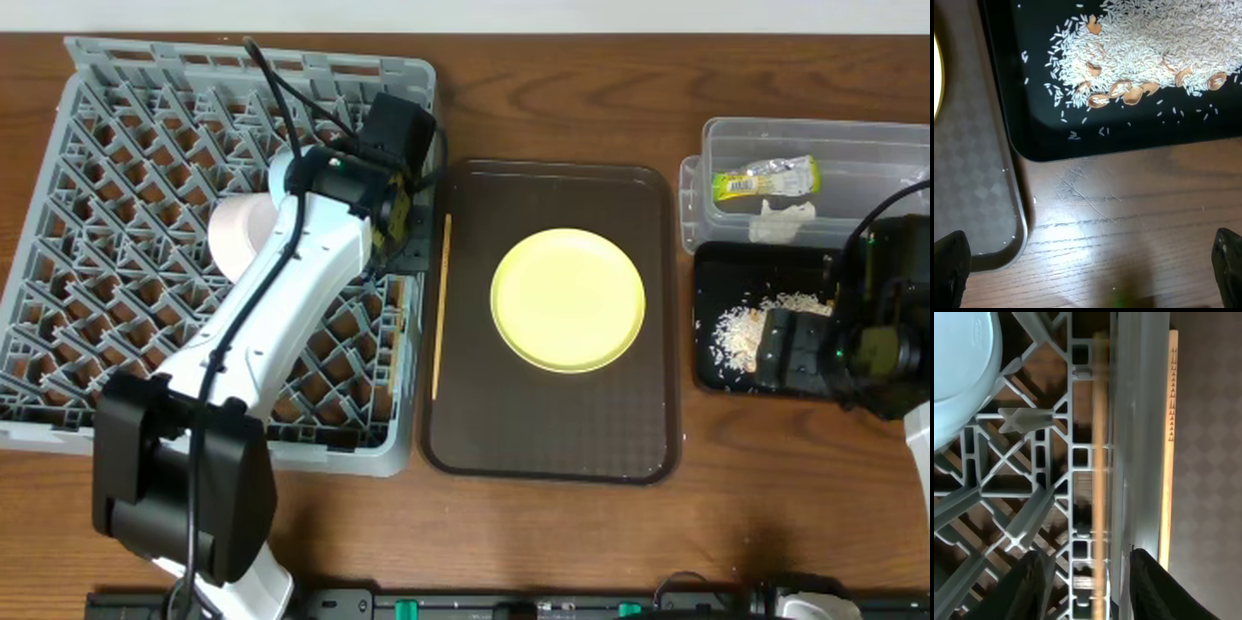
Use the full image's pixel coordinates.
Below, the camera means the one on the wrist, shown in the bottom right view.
Query: Measure the sideways offset of the brown tray at (1215, 398) from the jaws. Report lengths in meters. Use signs: + is right.
Result: 0.093
Query: What distance along the pointing axis separates the jaws from the brown tray at (1215, 398)? Report lengths in meters.
Result: 0.121
